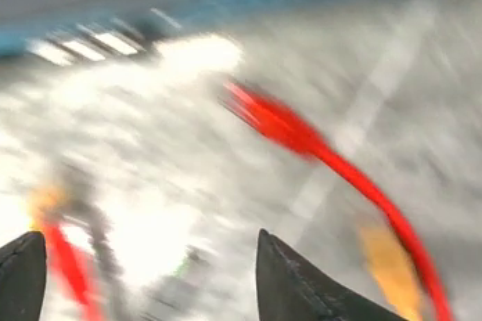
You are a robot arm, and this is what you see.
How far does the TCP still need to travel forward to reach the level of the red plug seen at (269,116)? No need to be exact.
Approx. 79 millimetres.
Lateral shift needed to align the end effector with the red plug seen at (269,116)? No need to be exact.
46 millimetres right, approximately.
